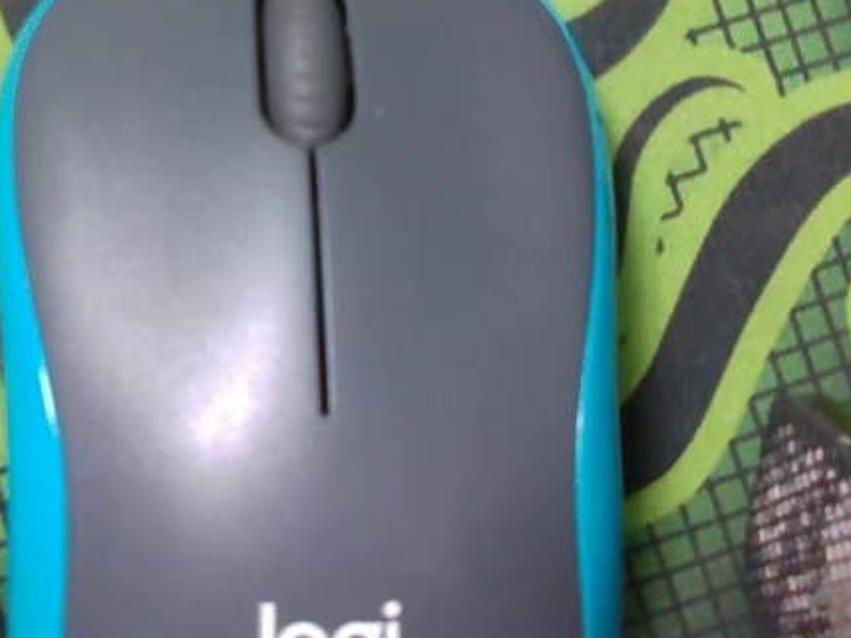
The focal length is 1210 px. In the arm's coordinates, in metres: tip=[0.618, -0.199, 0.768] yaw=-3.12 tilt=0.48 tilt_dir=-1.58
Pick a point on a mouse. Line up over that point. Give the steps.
Mouse: at (309, 307)
Spot straight below the gripper: (276, 489)
Offset right in the image ≈ 0.000 m
Offset up in the image ≈ 0.019 m
Image right, in the arm's axes = (cos(yaw), sin(yaw)) = (cos(-3.12), sin(-3.12)) = (-1.000, -0.022)
Image up, in the arm's axes = (-sin(yaw), cos(yaw)) = (0.022, -1.000)
Move = offset right × image right + offset up × image up = 0.000 × (-1.000, -0.022) + 0.019 × (0.022, -1.000) = (0.000, -0.019) m
Goal = tip + move = (0.618, -0.199) + (0.000, -0.019) = (0.618, -0.218) m
Distance to move = √(0.000² + (-0.019)²) = 0.019 m
Lined up before moving (within 0.02 m)? 0.019 < 0.02, so yes
